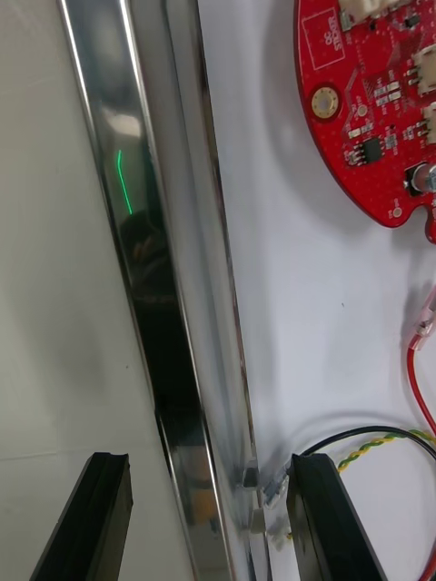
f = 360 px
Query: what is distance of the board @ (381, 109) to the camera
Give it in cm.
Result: 7.7
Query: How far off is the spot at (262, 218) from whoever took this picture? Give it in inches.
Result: 3.8
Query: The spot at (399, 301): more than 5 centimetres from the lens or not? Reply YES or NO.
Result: YES
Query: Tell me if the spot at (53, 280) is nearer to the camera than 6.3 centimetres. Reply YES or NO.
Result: NO
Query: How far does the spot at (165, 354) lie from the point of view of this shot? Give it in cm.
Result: 7.8
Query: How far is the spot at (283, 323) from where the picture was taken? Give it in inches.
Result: 4.3
